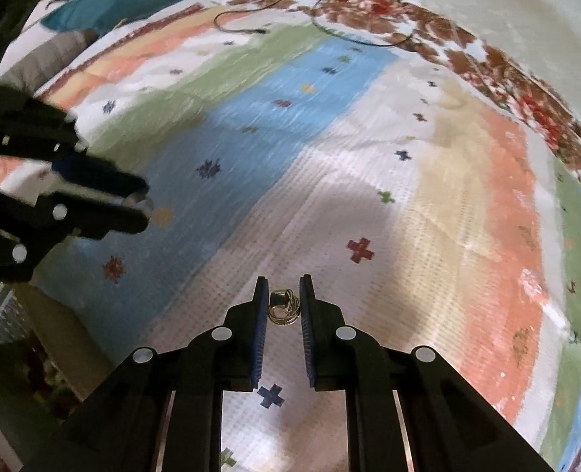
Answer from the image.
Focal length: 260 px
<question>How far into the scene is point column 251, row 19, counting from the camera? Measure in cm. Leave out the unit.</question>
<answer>40.3</answer>
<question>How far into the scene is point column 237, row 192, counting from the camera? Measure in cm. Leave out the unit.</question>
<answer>19.9</answer>
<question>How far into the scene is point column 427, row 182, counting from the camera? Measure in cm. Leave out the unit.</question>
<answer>21.4</answer>
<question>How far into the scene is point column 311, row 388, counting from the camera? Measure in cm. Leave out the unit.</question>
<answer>13.6</answer>
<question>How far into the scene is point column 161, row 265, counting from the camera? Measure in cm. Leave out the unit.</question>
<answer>16.8</answer>
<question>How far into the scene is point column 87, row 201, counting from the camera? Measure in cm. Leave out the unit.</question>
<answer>8.9</answer>
